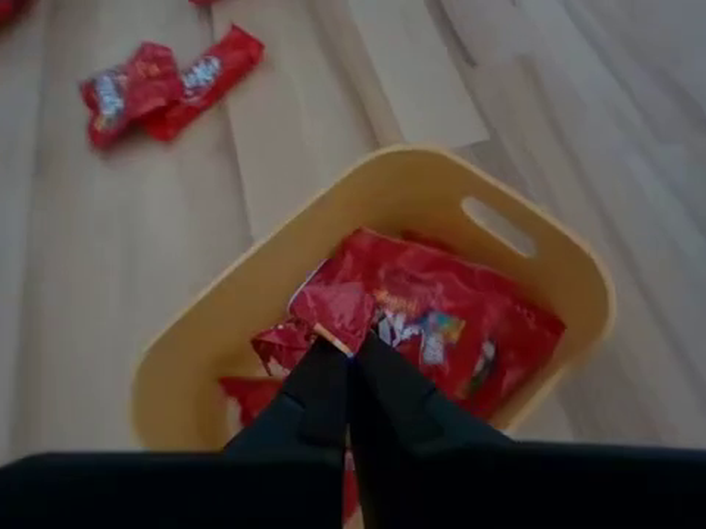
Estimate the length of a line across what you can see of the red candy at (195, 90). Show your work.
Real size ≈ 9.0 cm
Edges: (150, 134), (253, 37)
Size in the image = √((253 − 150)² + (134 − 37)²) = 141 px
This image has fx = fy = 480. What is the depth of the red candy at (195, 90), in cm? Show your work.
Depth = focal length × real size ÷ size in the image = 480 × 9.0 ÷ 141 = 30.6 cm
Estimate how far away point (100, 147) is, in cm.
30.9
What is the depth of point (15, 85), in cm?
36.1
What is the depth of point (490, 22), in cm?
28.3
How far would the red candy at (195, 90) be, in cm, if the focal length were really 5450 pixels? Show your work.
Depth = focal length × real size ÷ size in the image = 5450 × 9.0 ÷ 141 = 347.9 cm
